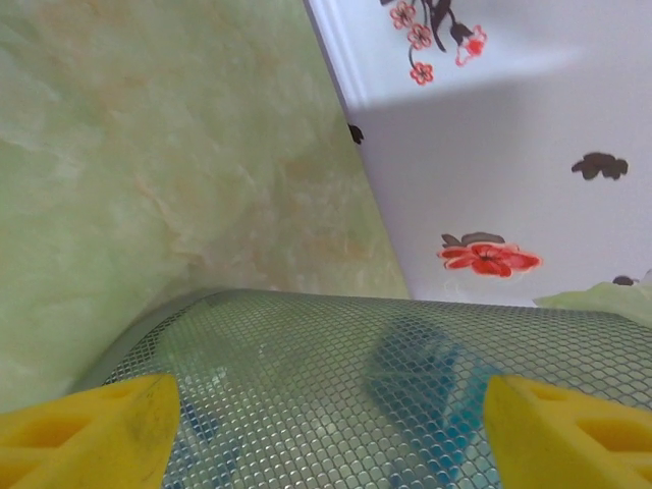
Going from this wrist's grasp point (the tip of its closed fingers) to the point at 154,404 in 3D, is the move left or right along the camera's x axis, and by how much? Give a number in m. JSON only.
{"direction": "left", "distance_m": 0.037}

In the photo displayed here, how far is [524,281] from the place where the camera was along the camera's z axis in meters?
0.513

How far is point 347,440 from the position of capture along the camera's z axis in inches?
5.35

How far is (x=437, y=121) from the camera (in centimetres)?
37.8

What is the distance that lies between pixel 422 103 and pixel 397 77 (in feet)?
0.108

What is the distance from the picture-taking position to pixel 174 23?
0.717 ft

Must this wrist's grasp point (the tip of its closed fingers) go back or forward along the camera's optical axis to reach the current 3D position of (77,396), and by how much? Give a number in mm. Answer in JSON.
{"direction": "back", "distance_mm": 18}

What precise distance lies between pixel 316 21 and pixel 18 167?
267mm

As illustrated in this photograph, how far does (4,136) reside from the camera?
0.506 feet

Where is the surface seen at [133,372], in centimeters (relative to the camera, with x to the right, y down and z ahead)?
(-8.9, 5.9, 18.4)

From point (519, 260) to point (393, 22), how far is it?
0.313 m

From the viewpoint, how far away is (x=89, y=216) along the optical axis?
18.4 cm

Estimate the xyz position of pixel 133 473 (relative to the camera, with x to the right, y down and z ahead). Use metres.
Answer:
(-0.036, 0.043, 0.074)

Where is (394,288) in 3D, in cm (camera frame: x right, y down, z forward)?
(9.2, 6.0, 53.6)

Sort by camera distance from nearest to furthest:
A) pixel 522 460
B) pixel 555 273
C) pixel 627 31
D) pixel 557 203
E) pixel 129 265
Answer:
pixel 522 460 < pixel 129 265 < pixel 627 31 < pixel 557 203 < pixel 555 273

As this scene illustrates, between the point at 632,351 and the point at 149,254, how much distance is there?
216 millimetres

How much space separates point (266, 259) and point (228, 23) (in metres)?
0.159

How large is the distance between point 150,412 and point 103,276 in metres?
0.133

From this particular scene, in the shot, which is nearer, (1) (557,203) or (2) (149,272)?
(2) (149,272)

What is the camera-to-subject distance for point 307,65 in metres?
0.330

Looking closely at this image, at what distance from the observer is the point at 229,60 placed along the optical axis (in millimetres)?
255

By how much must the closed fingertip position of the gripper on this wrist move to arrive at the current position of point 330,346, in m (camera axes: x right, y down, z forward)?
(0.001, 0.014, 0.075)

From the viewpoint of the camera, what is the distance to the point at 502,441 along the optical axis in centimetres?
8.5

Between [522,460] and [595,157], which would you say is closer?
[522,460]

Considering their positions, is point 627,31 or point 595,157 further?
point 595,157

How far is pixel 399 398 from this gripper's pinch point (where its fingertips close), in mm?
60

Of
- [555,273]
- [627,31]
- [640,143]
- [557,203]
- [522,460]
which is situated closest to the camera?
[522,460]
